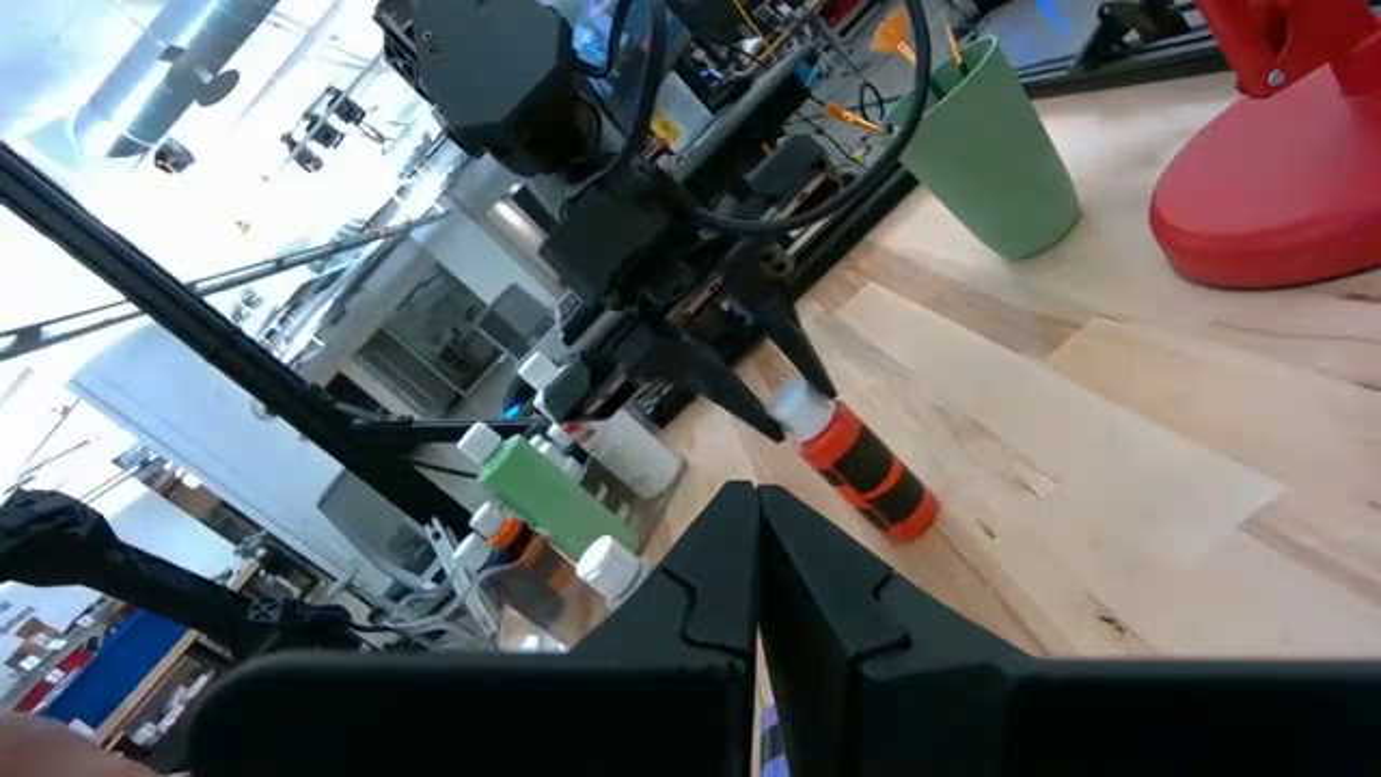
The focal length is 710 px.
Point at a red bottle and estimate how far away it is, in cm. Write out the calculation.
Location: (868, 471)
Opposite edges: (830, 484), (877, 437)
Span in pixels = √((877 − 830)² + (484 − 437)²) = 66 px
True span ≈ 3.2 cm
Distance = focal length × true span / span in pixels = 710 × 3.2 / 66 = 34.4 cm
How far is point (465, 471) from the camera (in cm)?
79.8
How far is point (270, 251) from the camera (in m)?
4.407
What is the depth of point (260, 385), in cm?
73.3
